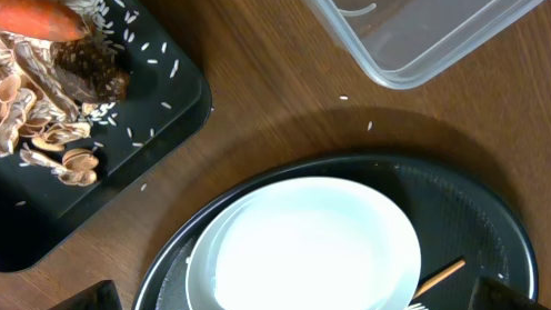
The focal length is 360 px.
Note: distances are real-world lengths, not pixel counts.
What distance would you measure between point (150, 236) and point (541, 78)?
326 millimetres

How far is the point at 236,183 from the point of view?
0.269 metres

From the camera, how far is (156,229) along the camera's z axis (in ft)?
0.922

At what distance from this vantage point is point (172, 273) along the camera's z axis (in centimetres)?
28.6

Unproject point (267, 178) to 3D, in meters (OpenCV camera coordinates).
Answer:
(-0.005, 0.017, 0.259)

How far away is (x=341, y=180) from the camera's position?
0.873ft

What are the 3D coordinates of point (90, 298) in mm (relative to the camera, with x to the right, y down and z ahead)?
(-43, 33, 84)

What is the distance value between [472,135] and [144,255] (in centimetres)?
27.6

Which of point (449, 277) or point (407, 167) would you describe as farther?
point (449, 277)

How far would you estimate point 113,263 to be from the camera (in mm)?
288

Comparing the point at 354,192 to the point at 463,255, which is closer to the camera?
the point at 354,192

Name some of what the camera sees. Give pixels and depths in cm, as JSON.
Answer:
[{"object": "carrot", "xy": [9, 13], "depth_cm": 19.3}, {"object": "black bin", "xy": [9, 231], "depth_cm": 26.2}]

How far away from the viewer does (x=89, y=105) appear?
23.7cm

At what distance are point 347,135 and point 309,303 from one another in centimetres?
15.4

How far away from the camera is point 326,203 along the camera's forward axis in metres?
0.280

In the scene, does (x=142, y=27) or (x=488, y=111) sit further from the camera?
(x=488, y=111)

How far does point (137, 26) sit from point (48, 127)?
0.087 meters

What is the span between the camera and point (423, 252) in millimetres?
304
